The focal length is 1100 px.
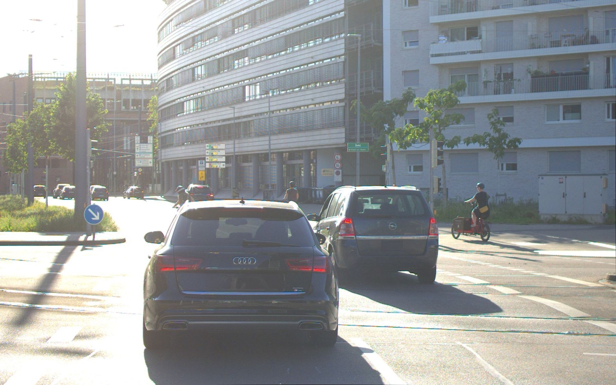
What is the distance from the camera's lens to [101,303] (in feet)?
52.7

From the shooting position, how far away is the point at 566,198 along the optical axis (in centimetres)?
4185

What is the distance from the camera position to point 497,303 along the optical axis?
15.6m

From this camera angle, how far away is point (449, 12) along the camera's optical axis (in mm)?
74506

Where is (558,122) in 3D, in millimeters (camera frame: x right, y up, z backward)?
(16088, 4210, -70073)

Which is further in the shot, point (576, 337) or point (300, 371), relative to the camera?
point (576, 337)

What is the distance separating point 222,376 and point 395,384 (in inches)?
57.8

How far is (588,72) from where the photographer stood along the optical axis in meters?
69.4

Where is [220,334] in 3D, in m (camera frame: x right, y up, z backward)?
(-0.72, -1.22, -9.25)

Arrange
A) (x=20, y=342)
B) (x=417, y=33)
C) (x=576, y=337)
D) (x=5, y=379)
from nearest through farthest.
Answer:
1. (x=5, y=379)
2. (x=20, y=342)
3. (x=576, y=337)
4. (x=417, y=33)

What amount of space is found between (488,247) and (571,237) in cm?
440

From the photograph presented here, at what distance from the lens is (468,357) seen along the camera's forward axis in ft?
34.1

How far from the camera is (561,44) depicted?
68893 mm

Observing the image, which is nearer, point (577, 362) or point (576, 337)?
point (577, 362)

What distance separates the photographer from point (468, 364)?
10.00 meters

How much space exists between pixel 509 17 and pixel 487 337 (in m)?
61.3

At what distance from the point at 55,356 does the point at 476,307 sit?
21.8 feet

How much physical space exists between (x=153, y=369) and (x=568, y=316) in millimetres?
6520

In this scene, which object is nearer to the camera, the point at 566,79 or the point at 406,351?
the point at 406,351

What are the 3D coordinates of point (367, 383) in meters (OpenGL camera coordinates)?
(0.51, -1.60, -9.08)

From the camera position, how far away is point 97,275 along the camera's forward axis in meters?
20.6

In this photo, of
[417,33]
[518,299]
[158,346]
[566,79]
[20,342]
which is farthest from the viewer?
[417,33]

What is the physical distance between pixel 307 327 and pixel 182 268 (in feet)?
3.88
